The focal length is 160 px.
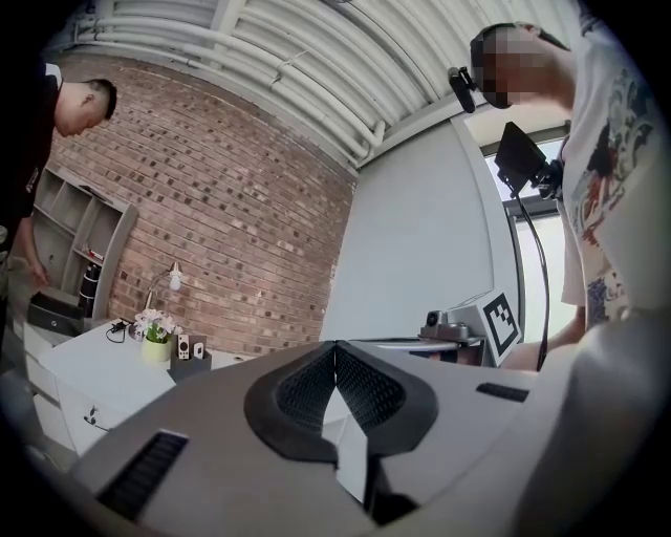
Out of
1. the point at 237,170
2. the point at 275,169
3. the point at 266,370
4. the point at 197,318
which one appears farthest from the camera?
the point at 275,169

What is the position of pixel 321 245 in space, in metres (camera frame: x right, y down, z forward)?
(-0.106, -0.161, 1.256)

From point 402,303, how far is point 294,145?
148.6 cm

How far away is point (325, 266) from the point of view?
126.5 cm

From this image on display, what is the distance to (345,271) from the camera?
1.247 m

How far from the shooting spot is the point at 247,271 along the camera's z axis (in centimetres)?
90.1

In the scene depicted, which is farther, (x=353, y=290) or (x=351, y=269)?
(x=351, y=269)

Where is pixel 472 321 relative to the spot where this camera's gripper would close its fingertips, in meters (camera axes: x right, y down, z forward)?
(0.128, 0.001, 0.013)

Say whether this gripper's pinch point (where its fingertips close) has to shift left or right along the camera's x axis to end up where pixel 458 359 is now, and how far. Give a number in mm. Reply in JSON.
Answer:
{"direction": "right", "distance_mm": 114}

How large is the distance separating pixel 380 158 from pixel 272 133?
3.607 feet

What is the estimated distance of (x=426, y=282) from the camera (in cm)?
78.4

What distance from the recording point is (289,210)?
1.105 metres

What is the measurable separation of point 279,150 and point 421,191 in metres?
1.138

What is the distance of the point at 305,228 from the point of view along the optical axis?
1.179 m

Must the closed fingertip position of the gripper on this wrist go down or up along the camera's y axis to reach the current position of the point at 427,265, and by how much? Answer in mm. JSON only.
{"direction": "up", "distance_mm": 54}

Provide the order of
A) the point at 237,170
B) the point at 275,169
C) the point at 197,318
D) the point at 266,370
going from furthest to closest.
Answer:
the point at 275,169
the point at 237,170
the point at 197,318
the point at 266,370

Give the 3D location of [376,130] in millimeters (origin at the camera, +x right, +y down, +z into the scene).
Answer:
(397, -1270, 1190)

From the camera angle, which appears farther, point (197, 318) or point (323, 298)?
point (323, 298)

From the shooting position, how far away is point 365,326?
95.2cm

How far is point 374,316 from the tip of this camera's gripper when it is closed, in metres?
0.894

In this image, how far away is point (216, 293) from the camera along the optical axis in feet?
2.549

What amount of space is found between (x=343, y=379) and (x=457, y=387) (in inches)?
2.66

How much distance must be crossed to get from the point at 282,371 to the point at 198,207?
3.582ft

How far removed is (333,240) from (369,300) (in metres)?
0.603

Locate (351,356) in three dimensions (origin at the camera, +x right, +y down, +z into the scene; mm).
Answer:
(10, 53, 86)

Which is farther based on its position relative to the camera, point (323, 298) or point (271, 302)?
point (323, 298)

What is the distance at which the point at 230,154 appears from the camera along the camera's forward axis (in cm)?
83.4
